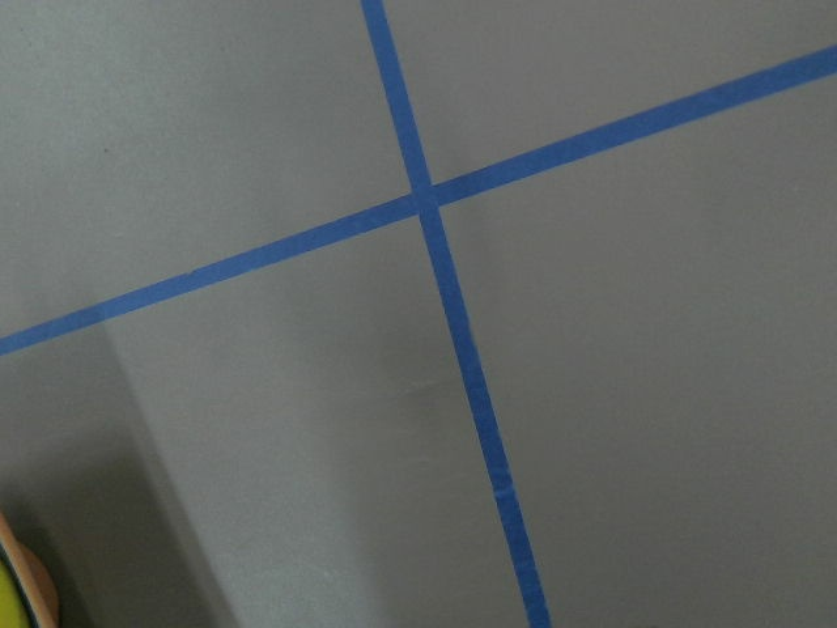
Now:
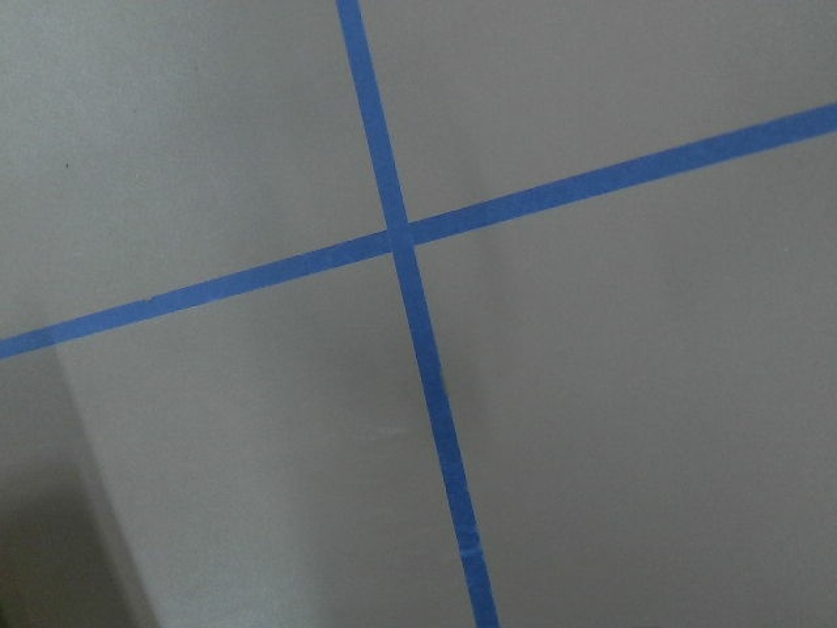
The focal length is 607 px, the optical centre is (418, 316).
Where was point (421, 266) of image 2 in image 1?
[446, 225]
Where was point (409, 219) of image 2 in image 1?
[433, 181]
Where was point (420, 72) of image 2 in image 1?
[437, 40]
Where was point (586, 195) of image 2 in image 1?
[602, 148]
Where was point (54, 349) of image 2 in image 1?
[104, 325]
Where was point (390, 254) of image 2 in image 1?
[416, 216]
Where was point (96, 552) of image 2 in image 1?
[153, 512]
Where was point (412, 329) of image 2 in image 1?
[440, 286]
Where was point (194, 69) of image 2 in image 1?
[221, 51]
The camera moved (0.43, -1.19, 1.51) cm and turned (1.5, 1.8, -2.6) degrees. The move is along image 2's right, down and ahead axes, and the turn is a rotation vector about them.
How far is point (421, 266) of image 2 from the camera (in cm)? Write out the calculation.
In image 1: (446, 225)
Lens distortion: small
With the camera's turn undone = (446, 225) rotated by (-1.5, -1.8, 2.6) degrees = (431, 242)
Shift in y = 242 - 266 = -24 px
Pixels from centre = 242 - 316 = -74 px
Depth = (focal length * move down - pixels from centre * move ahead) / shift = (607 * (-1.19) - (-74) * 1.51) / (-24) = (-722.33 - (-111.74)) / (-24) = -610.59 / (-24) = 25.4 cm
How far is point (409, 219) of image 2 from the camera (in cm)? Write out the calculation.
In image 1: (433, 181)
Lens distortion: small
With the camera's turn undone = (433, 181) rotated by (-1.5, -1.8, 2.6) degrees = (420, 198)
Shift in y = 198 - 219 = -21 px
Pixels from centre = 198 - 316 = -118 px
Depth = (focal length * move down - pixels from centre * move ahead) / shift = (607 * (-1.19) - (-118) * 1.51) / (-21) = (-722.33 - (-178.18)) / (-21) = -544.15 / (-21) = 25.9 cm
